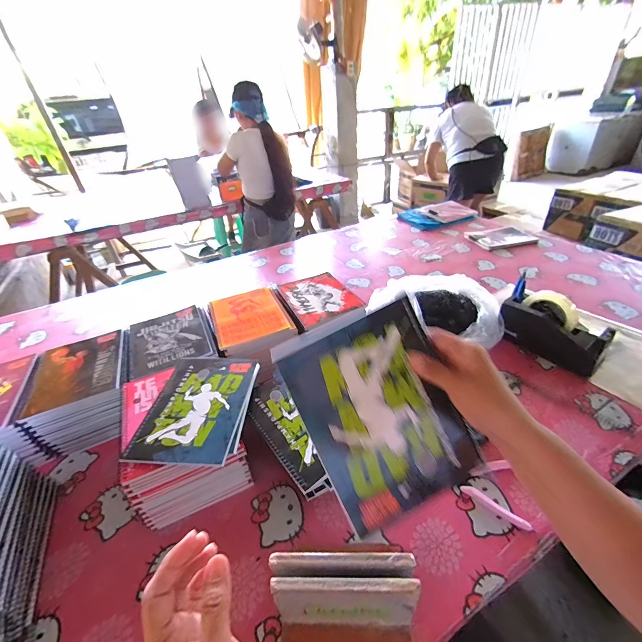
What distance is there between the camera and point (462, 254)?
114.7 cm

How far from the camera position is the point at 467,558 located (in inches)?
16.16

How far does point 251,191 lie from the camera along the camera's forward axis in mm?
1790

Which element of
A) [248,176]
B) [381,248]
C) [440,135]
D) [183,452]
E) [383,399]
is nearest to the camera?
[383,399]

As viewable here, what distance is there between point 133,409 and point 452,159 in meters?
2.54

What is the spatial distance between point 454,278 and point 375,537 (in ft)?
2.03

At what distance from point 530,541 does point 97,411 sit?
705 millimetres

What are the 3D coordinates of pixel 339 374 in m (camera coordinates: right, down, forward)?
(0.018, 0.051, 0.298)

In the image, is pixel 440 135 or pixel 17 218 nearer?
pixel 17 218

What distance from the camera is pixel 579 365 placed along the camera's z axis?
2.053ft

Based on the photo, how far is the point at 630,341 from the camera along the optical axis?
68.9 cm

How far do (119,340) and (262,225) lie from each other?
1.40m

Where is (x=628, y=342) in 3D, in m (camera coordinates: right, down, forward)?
(0.684, 0.047, 0.690)

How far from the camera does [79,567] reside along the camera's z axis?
42.9 cm

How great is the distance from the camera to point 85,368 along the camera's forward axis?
0.59 meters

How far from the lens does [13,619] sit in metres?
0.36

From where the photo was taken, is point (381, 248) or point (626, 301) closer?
point (626, 301)

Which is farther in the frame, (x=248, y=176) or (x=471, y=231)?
(x=248, y=176)

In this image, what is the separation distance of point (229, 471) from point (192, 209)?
1.81 meters

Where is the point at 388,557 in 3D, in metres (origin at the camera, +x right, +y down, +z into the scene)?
(0.070, 0.247, 0.323)

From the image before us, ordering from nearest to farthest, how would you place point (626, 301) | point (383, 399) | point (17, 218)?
point (383, 399)
point (626, 301)
point (17, 218)

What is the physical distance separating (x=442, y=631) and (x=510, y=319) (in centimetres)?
58.5

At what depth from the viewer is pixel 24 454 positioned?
1.729 feet
